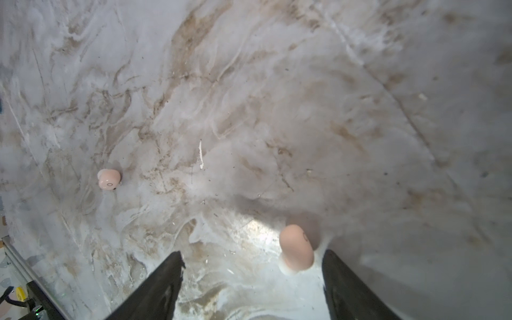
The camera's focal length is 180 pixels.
Figure out whether the pale pink pebble-shaped charging case at pixel [109, 176] lies left or right of the hand.
Looks like left.

Tell me whether the jaws would still fall short of the pale pink pebble-shaped charging case at pixel [109, 176] once pushed 4.5 cm along their axis.
yes

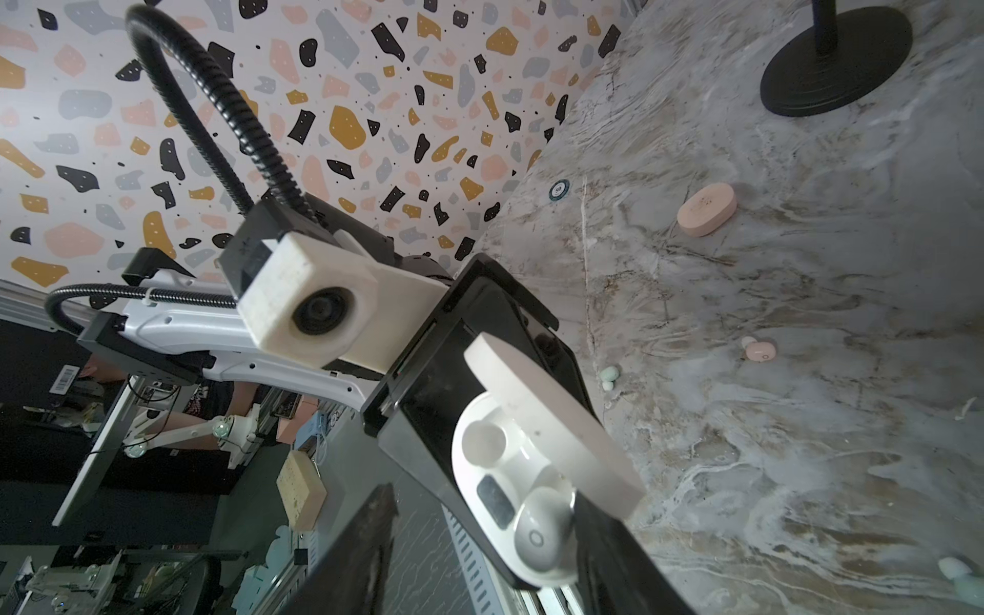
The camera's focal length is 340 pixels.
Figure out whether the white earbud at pixel [545, 524] lies left or right of the hand.
Looks like right.

Tell me whether the jaws would still fall short of the ribbed black conduit at pixel [179, 298] once pushed 40 cm along their axis.
no

